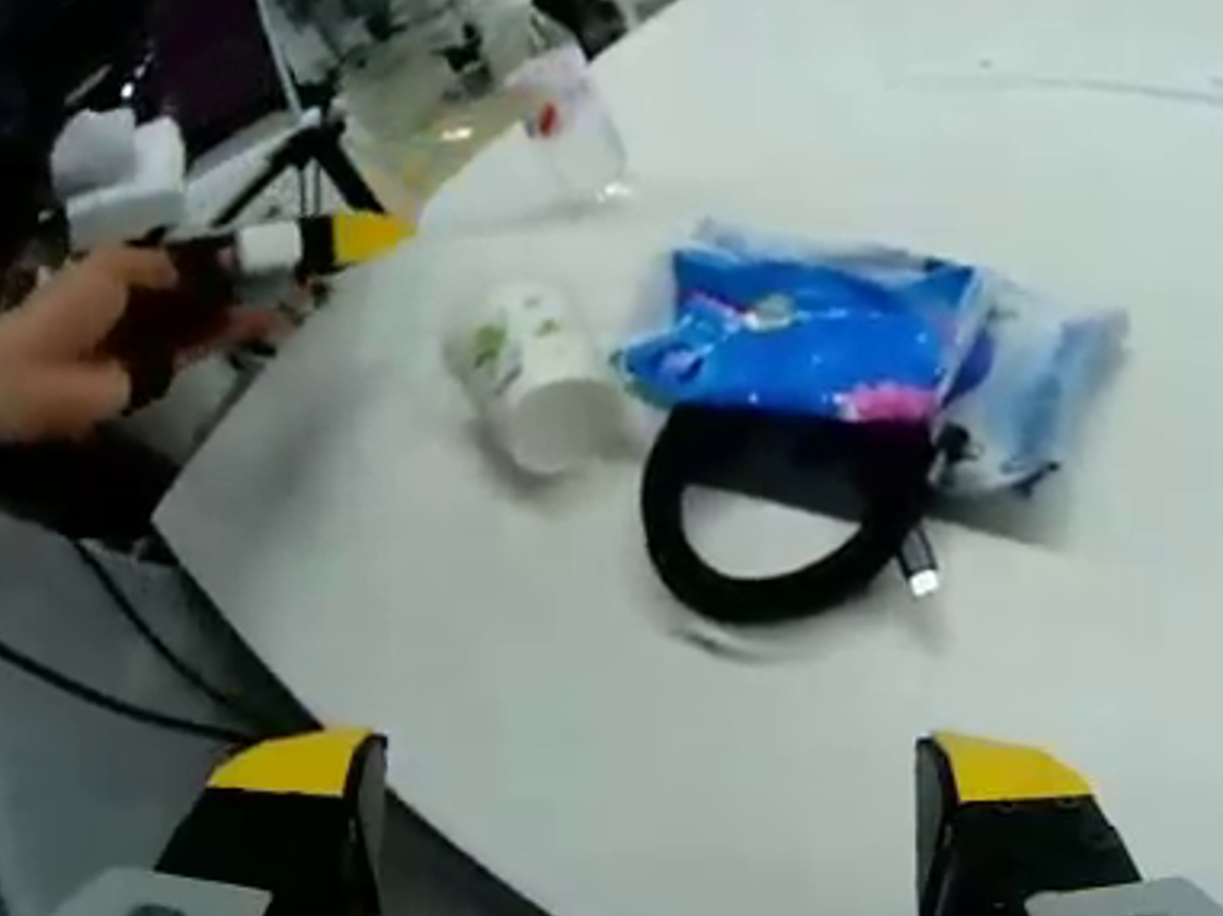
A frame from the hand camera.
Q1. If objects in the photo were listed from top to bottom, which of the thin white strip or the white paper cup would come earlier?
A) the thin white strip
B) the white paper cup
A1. A

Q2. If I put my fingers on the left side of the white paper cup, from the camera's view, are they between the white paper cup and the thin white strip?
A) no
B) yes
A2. A

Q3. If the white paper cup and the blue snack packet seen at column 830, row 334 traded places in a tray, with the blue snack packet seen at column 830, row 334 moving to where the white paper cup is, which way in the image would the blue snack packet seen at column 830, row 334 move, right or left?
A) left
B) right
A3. A

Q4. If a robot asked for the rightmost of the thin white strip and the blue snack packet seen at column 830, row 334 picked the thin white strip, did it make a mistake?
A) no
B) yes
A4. A

